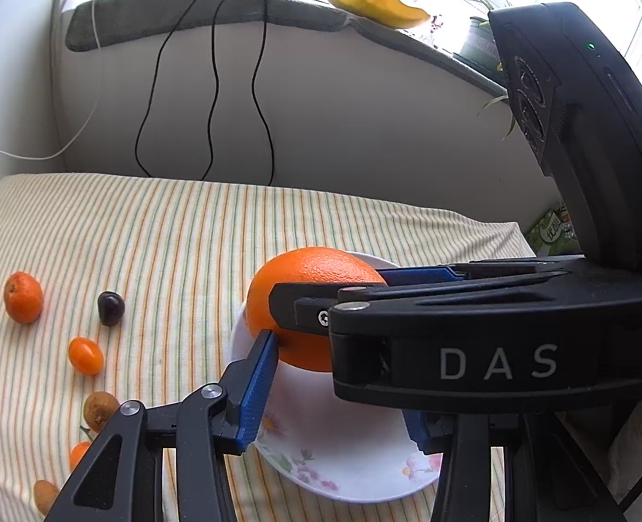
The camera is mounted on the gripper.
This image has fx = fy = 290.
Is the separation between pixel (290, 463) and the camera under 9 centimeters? No.
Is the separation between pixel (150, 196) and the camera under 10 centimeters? No.
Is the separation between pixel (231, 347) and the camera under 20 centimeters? Yes.
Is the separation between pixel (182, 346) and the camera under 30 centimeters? Yes.
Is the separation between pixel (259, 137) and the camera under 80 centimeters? Yes.
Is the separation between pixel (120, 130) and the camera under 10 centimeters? No.
